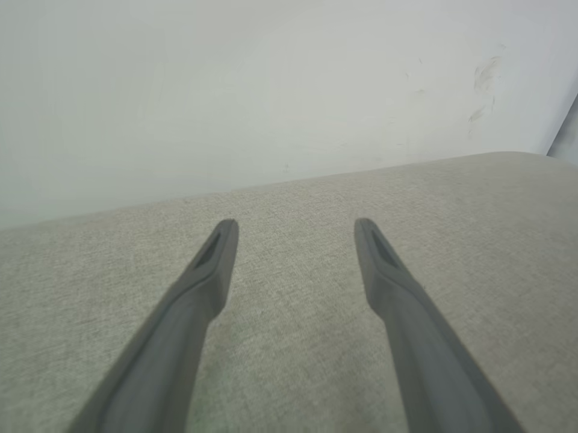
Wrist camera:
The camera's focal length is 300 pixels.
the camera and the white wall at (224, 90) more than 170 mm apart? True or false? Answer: True
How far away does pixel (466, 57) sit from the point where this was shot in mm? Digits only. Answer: 489
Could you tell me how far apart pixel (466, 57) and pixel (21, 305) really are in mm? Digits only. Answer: 652
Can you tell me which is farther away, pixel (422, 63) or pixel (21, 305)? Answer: pixel (422, 63)
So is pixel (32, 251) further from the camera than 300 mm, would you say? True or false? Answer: False
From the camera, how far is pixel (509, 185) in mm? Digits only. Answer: 338
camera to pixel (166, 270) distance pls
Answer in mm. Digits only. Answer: 185
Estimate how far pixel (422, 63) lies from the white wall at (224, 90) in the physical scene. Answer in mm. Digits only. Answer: 333
